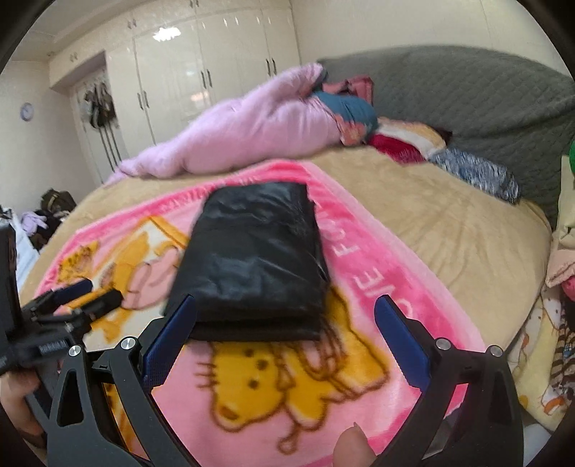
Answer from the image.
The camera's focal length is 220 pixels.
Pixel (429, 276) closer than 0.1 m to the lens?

No

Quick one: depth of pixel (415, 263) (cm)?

About 32.0 cm

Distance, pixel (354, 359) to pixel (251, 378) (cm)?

About 12.0 cm

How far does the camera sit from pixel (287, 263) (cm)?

About 26.2 cm

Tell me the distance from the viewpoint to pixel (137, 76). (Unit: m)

About 1.620 m

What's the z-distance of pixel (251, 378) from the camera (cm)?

About 21.3 cm

